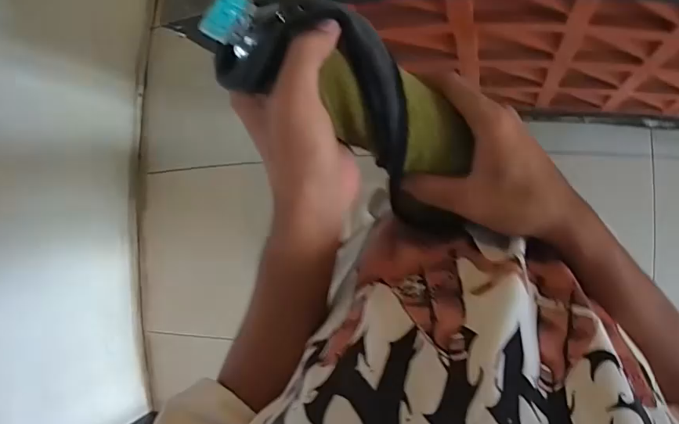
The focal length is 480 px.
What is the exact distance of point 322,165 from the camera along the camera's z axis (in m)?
0.285

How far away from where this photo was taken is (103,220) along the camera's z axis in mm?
1361

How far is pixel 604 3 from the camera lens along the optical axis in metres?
0.613

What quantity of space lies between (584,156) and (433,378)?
144.6 cm

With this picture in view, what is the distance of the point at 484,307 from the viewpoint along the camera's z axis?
0.251m

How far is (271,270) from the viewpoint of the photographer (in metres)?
0.320

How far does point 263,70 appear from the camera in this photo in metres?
0.269

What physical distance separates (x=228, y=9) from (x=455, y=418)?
0.823 feet

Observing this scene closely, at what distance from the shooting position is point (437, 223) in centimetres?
35.5

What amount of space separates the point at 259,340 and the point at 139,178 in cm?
164.3

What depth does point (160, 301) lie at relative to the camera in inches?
68.49

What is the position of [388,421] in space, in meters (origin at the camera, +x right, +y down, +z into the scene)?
(0.020, 0.091, 0.194)

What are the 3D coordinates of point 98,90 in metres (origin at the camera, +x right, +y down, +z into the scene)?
(-0.743, -0.384, 1.311)

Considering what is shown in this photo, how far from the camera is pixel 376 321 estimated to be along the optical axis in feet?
0.862

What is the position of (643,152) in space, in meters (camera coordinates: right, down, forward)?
(0.932, -0.210, 1.267)
